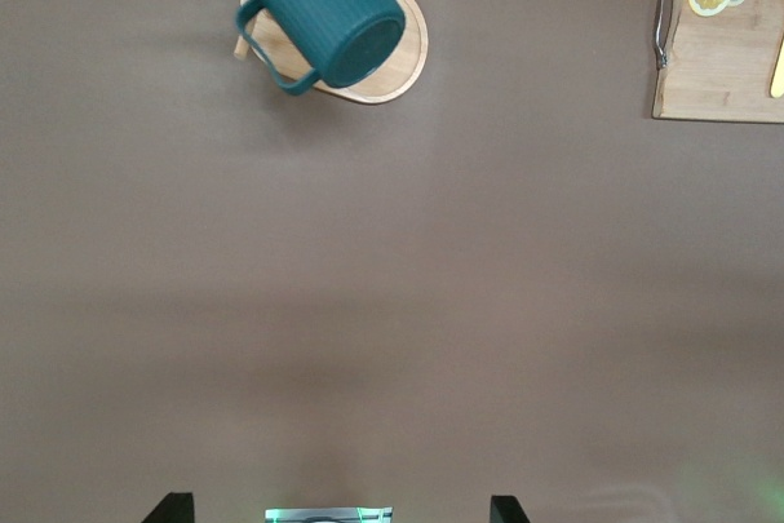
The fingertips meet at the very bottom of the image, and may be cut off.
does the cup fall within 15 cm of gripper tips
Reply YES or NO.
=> NO.
